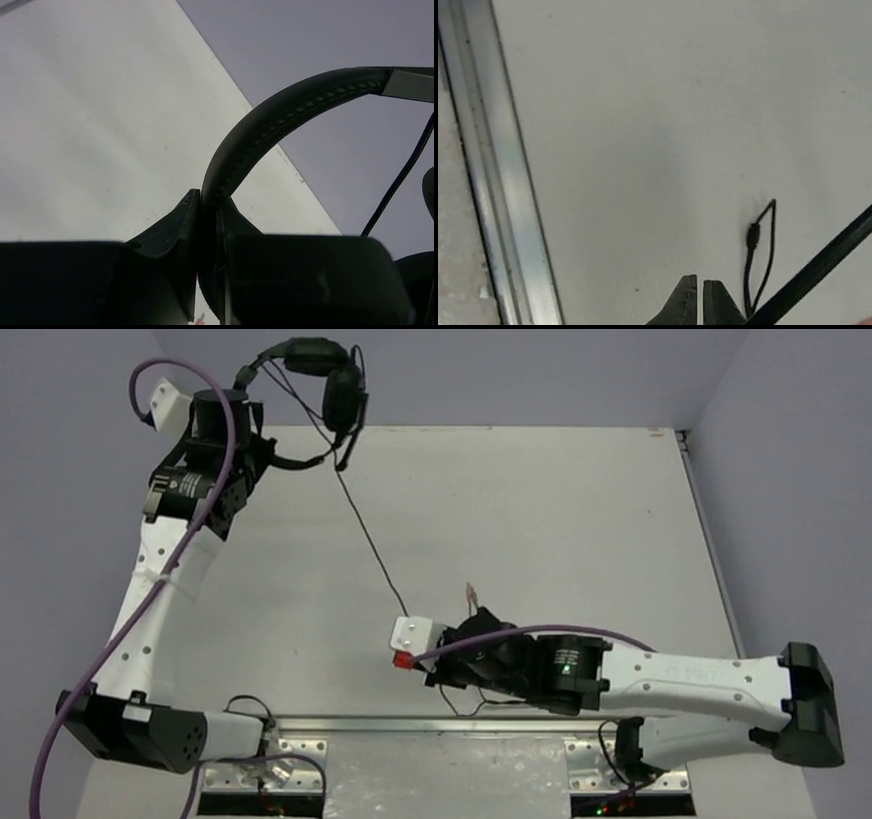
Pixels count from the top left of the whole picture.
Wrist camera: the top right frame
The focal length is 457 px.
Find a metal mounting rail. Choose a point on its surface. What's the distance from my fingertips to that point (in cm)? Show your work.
Where the fingertips would meet: pixel (697, 287), depth ~ 14.9 cm
Metal mounting rail: pixel (501, 190), depth ~ 31.9 cm
Forward = object depth - fingertip depth = 31.9 - 14.9 = 17.0 cm
Right of the fingertips ~ -14.0 cm
Down from the fingertips ~ -4.1 cm
Total distance = sqrt(forward**2 + right**2 + down**2) = sqrt(17.0**2 + (-14.0)**2 + (-4.1)**2) = 22.4 cm
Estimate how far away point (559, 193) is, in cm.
33.2
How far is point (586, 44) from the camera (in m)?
0.355
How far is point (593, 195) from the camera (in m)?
0.339
